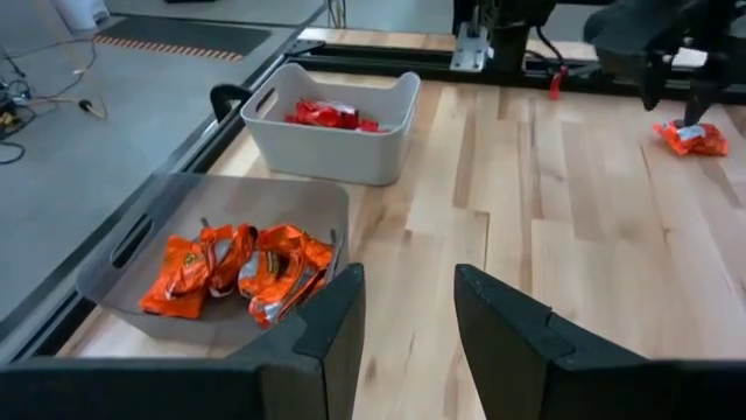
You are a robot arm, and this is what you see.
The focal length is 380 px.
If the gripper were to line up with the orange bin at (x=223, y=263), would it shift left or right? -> left
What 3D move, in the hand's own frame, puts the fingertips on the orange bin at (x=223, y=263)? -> left 0.151 m, then down 0.105 m, then forward 0.212 m
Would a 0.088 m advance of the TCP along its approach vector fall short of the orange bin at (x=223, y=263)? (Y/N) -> Y
